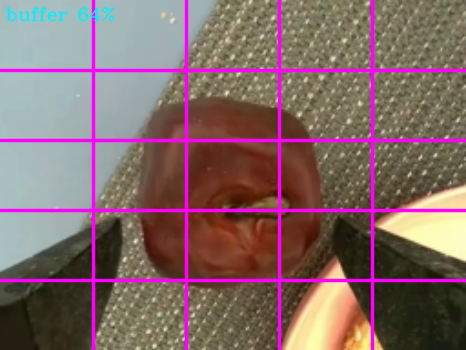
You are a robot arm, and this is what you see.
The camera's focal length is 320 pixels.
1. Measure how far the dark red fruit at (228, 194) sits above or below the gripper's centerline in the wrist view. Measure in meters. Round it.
up: 0.02
